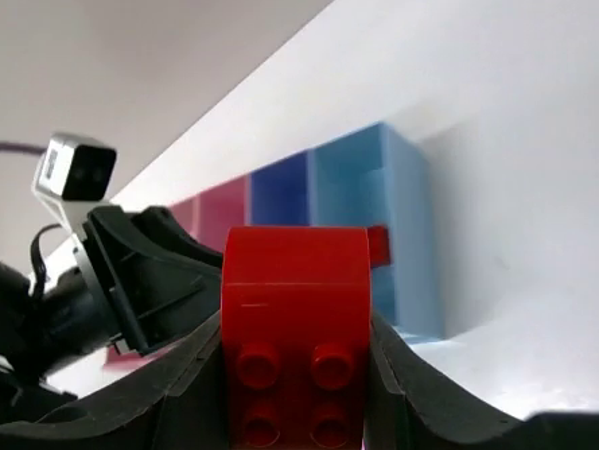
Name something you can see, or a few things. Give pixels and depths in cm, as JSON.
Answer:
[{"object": "stacked red lego", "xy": [295, 338], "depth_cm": 11.2}]

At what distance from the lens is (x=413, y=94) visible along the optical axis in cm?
49.2

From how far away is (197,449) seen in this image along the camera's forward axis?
0.093 metres

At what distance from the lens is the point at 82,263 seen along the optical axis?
0.342 metres

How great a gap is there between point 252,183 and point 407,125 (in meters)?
0.152

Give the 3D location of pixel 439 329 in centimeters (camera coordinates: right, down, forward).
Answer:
(11.0, 8.2, 40.7)

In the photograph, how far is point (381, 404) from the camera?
8.6cm

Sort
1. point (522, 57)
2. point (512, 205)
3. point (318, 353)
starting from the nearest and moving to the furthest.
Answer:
point (318, 353), point (512, 205), point (522, 57)

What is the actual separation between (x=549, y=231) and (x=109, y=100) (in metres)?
0.510

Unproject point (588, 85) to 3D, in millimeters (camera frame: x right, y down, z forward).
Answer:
(216, -104, 389)

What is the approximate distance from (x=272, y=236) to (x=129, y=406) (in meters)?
0.051

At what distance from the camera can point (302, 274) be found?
11.3 centimetres

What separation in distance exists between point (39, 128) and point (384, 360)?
0.663 m

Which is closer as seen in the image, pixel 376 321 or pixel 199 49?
pixel 376 321

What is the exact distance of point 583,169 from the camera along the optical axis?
1.232ft

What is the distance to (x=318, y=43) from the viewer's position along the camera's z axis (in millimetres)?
595

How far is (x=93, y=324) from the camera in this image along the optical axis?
360mm

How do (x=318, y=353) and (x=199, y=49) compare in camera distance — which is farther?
(x=199, y=49)
